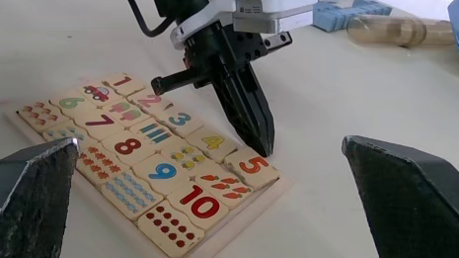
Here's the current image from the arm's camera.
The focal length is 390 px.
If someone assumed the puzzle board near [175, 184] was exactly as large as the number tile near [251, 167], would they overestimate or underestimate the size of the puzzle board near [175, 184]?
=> underestimate
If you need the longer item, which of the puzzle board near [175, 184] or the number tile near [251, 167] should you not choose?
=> the number tile
